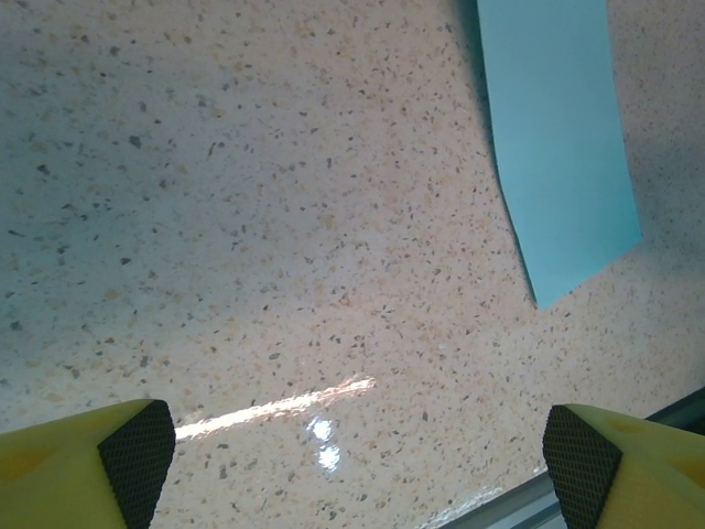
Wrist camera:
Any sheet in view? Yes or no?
yes
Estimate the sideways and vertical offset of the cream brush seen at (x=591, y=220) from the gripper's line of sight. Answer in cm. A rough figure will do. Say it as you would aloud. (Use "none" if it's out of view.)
none
